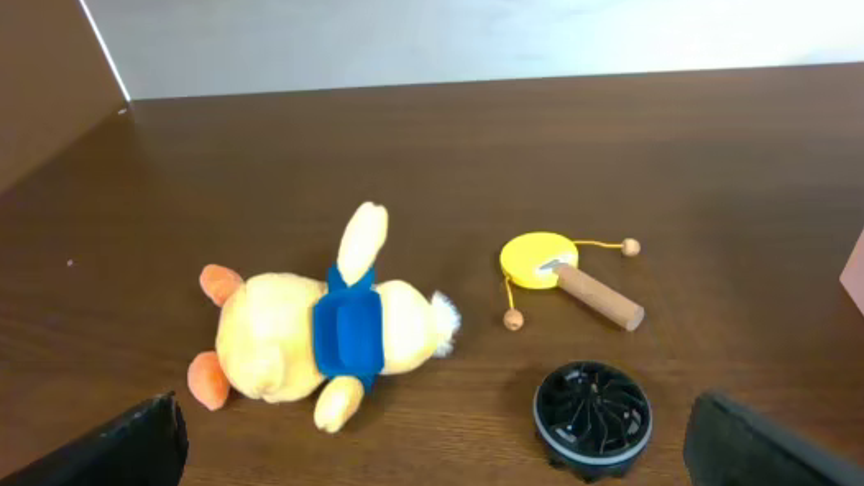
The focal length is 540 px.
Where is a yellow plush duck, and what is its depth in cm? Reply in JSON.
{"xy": [344, 330], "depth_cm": 26.1}
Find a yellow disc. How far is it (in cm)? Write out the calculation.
Pixel: (533, 250)
Opposite edges: (500, 260), (577, 260)
Span in the image = 577 − 500 = 77 px
True span ≈ 4.9 cm
Distance from the camera = focal length × true span ÷ span in the image = 540 × 4.9 ÷ 77 = 34.4 cm
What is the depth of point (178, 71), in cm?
67.5
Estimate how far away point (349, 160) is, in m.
0.505
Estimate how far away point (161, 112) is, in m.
0.663
